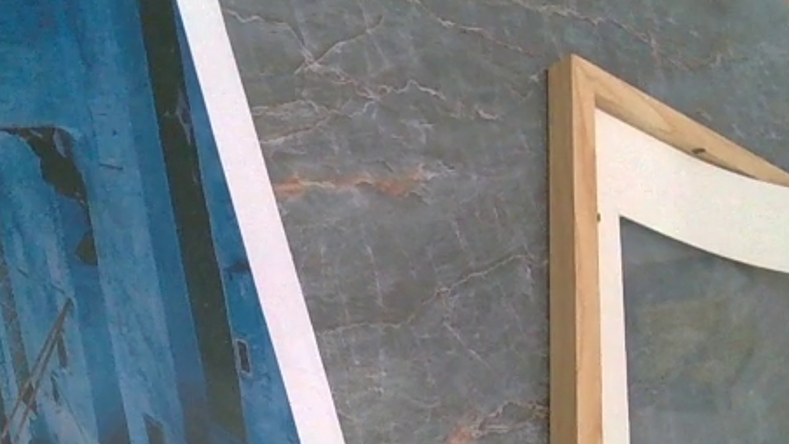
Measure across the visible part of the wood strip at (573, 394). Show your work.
True span ≈ 1.9 cm
Edges: (551, 394), (600, 394)
Span in the image = 600 - 551 = 49 px
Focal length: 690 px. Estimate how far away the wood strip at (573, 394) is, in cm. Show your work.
Depth = focal length * true span / span in the image = 690 * 1.9 / 49 = 26.8 cm
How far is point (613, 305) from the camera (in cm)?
31.4
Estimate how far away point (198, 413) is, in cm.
20.5
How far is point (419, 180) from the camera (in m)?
0.271
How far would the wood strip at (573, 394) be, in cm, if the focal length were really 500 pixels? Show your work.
Depth = focal length * true span / span in the image = 500 * 1.9 / 49 = 19.4 cm
